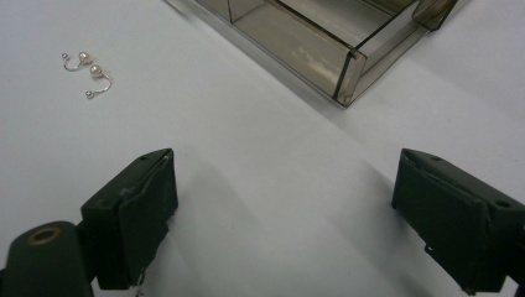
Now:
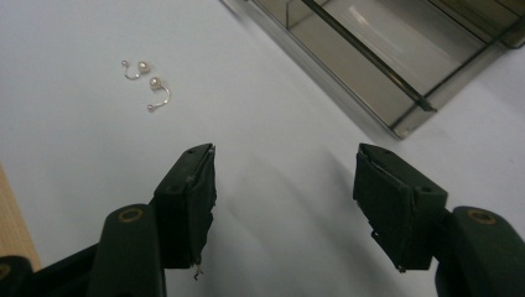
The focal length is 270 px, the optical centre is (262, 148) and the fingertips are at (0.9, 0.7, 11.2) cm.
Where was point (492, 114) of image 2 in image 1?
[426, 83]
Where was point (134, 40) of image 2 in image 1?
[77, 36]
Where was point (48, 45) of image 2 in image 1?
out of view
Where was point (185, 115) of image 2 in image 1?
[126, 100]
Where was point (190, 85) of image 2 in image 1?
[134, 72]
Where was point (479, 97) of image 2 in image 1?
[413, 70]
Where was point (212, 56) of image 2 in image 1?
[157, 47]
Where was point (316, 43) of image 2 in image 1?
[258, 33]
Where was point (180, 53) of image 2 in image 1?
[124, 46]
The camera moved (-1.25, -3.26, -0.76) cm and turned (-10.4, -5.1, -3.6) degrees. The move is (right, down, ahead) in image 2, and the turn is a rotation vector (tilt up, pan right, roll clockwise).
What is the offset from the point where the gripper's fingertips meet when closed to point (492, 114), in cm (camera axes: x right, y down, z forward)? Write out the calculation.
Same point in image 1: (426, 83)
Lens distortion: small
With the camera's turn undone = (426, 83) rotated by (10.4, 5.1, 3.6) degrees = (479, 35)
Disparity in y = 35 - 114 = -79 px
Pixels from centre = 35 - 148 = -113 px
Depth = (focal length × move down - pixels from centre × move ahead) / disparity = (270 × (-3.26) - (-113) × (-0.76)) / (-79) = (-880.2 - 85.88) / (-79) = -966.08 / (-79) = 12.2 cm
Right of the camera = (x - centre x) × depth / focal length = (492 - 262) × 12.2 / 270 = 10.4 cm
Down from the camera = (y - centre y) × depth / focal length = (114 - 148) × 12.2 / 270 = -1.5 cm
Offset = (right, down, depth) - fingertips = (10.4, -1.5, 12.2) - (0.9, 0.7, 11.2) = (9.5, -2.2, 1.0) cm
Would the fingertips close on that exact spot? no
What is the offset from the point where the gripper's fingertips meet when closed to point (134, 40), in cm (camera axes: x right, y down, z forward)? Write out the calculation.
Same point in image 1: (77, 36)
Lens distortion: small
With the camera's turn undone = (77, 36) rotated by (10.4, 5.1, 3.6) degrees = (103, -30)
Disparity in y = -30 - 40 = -70 px
Pixels from centre = -30 - 148 = -178 px
Depth = (focal length × move down - pixels from centre × move ahead) / disparity = (270 × (-3.26) - (-178) × (-0.76)) / (-70) = (-880.2 - 135.28) / (-70) = -1015.48 / (-70) = 14.5 cm
Right of the camera = (x - centre x) × depth / focal length = (134 - 262) × 14.5 / 270 = -6.9 cm
Down from the camera = (y - centre y) × depth / focal length = (40 - 148) × 14.5 / 270 = -5.8 cm
Offset = (right, down, depth) - fingertips = (-6.9, -5.8, 14.5) - (0.9, 0.7, 11.2) = (-7.8, -6.5, 3.3) cm
Would the fingertips close on that exact spot? no
